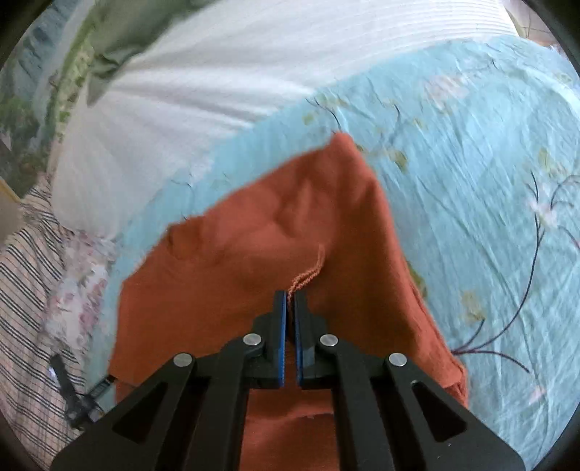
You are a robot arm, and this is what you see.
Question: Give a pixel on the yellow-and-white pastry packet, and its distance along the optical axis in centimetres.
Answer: I can't spot any yellow-and-white pastry packet.

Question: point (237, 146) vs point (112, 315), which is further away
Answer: point (112, 315)

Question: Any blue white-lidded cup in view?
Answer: no

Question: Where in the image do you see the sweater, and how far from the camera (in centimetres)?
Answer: (272, 235), 19 cm

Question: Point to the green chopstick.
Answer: I don't see a green chopstick.

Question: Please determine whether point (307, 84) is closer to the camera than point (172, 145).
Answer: yes

